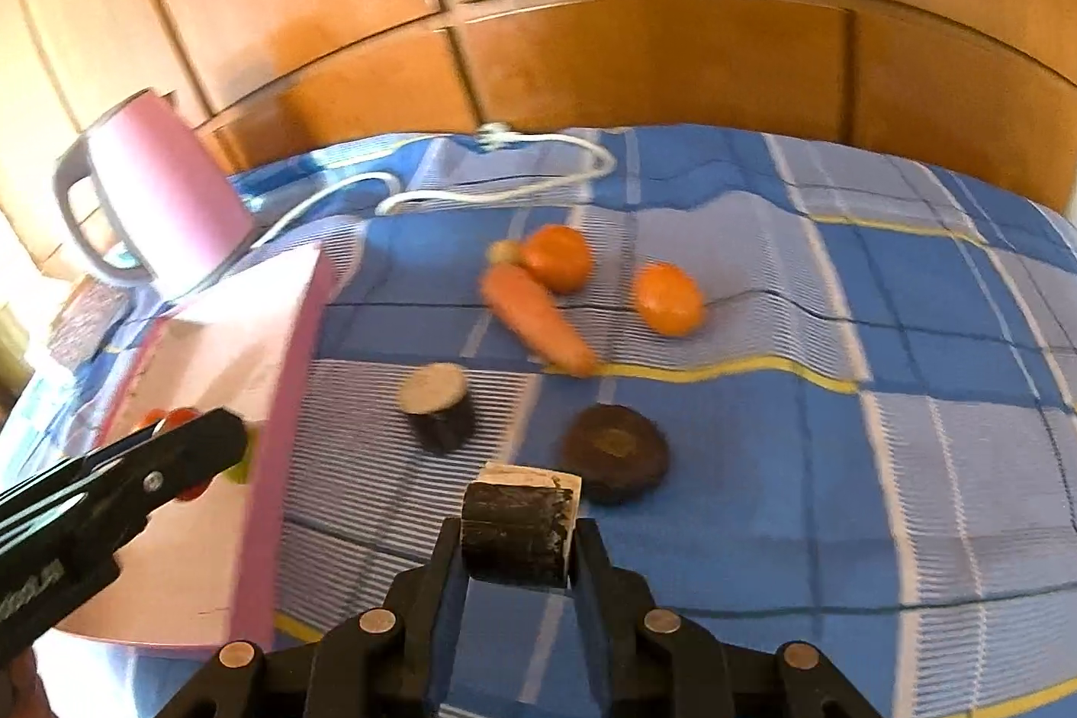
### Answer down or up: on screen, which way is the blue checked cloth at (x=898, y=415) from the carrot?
Down.

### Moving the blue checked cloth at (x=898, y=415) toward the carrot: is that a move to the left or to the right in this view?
Left.

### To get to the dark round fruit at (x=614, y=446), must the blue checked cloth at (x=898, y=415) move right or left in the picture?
Left.

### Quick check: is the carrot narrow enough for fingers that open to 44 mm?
Yes.

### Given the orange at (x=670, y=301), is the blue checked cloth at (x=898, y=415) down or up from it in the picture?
Down.

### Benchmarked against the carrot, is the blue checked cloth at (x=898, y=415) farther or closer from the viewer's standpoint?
Closer.

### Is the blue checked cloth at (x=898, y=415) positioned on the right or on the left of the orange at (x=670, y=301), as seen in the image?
Right.

